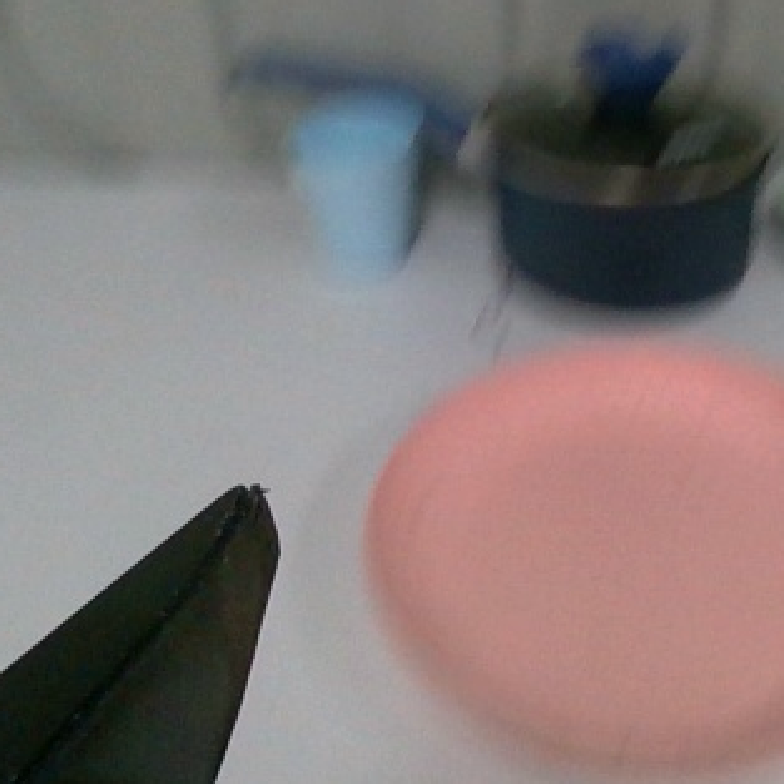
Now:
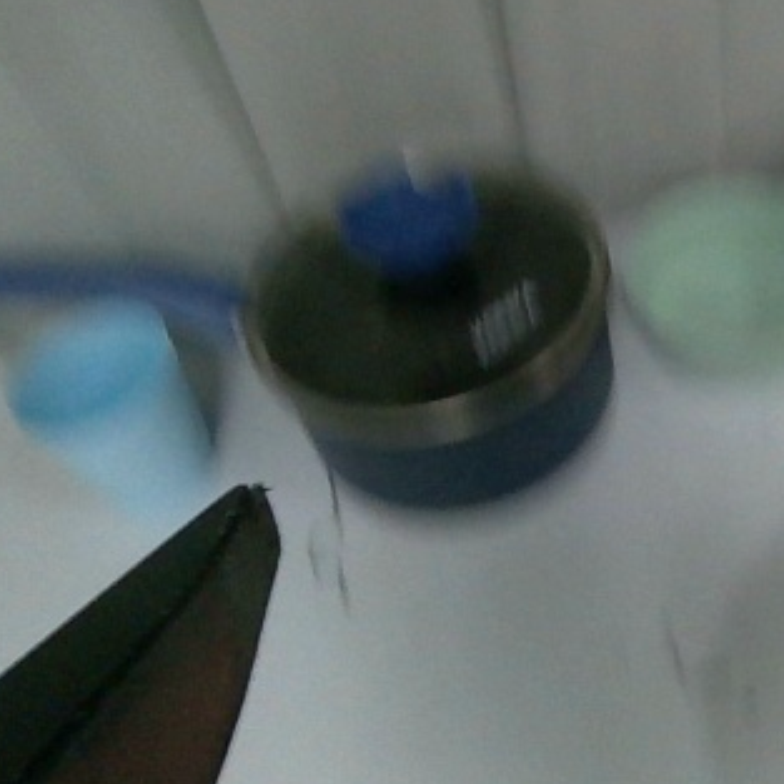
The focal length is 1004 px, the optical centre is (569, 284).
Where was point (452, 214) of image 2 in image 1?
[674, 58]
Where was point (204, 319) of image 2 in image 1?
[452, 125]
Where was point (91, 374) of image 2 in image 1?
[356, 147]
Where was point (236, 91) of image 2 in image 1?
out of view
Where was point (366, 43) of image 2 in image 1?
out of view
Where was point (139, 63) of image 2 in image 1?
out of view
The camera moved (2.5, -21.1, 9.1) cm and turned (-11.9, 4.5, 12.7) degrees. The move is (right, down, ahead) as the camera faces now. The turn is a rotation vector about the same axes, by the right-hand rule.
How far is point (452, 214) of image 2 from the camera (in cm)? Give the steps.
Match in image 1: (674, 58)
Lens distortion: small
Corrected for the turn = (674, 58) rotated by (11.9, -4.5, -12.7) degrees = (520, -183)
Parallax in y = -183 - 214 = -397 px
Pixels from centre = -183 - 284 = -467 px
Depth = (focal length * move down - pixels from centre * move ahead) / parallax = (1004 * (-21.1) - (-467) * 9.1) / (-397) = (-21184.4 - (-4249.7)) / (-397) = -16934.7 / (-397) = 42.7 cm
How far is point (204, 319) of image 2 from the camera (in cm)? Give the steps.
Match in image 1: (452, 125)
Lens distortion: small
Corrected for the turn = (452, 125) rotated by (11.9, -4.5, -12.7) degrees = (304, -60)
Parallax in y = -60 - 319 = -379 px
Pixels from centre = -60 - 284 = -344 px
Depth = (focal length * move down - pixels from centre * move ahead) / parallax = (1004 * (-21.1) - (-344) * 9.1) / (-379) = (-21184.4 - (-3130.4)) / (-379) = -18054 / (-379) = 47.6 cm
